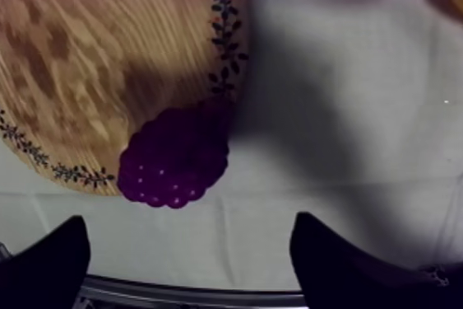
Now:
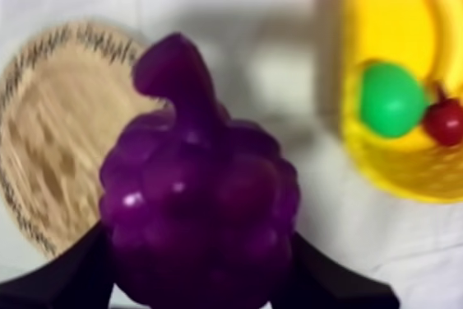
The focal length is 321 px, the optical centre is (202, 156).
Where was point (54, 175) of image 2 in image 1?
[42, 60]
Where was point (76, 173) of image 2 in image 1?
[70, 53]
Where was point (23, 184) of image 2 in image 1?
[5, 83]
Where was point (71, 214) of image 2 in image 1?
[65, 109]
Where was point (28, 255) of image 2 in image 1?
[17, 174]
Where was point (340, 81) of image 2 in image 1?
out of view
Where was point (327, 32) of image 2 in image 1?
out of view
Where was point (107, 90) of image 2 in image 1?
out of view
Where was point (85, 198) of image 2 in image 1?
[82, 84]
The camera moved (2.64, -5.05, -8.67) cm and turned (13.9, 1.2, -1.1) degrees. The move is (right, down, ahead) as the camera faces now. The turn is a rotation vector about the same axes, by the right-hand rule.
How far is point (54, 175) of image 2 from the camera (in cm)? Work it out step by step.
In image 1: (42, 60)
Lens distortion: too large to triangulate
Depth by eye ≈ 36.3 cm
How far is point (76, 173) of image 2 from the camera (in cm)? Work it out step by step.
In image 1: (70, 53)
Lens distortion: too large to triangulate
Depth by eye ≈ 35.4 cm
